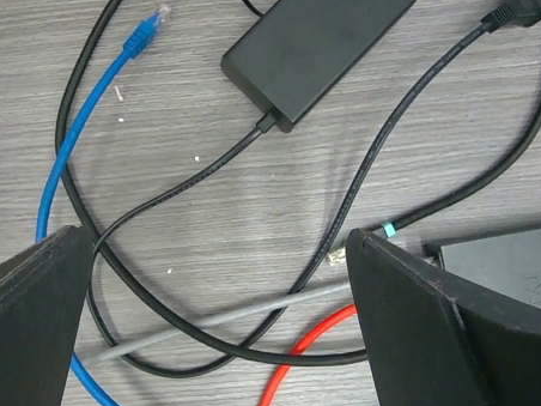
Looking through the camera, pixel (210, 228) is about 29.4 cm away.
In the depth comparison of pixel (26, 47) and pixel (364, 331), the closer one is pixel (364, 331).
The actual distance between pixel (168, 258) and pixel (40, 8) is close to 18.6 cm.
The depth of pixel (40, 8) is 29.4 cm.
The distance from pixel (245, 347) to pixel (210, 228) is 7.5 cm.
